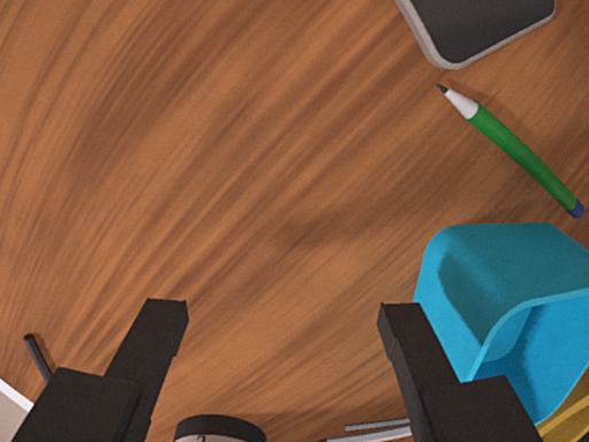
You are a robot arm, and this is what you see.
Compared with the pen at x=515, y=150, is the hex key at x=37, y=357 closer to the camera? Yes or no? No.
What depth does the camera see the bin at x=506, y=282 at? Approximately 92mm.
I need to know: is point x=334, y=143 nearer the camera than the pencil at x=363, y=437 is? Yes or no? Yes.
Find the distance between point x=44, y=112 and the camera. Approximately 101mm.
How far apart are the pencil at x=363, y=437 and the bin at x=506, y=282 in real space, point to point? Approximately 151mm.
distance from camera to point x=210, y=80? Approximately 103mm.
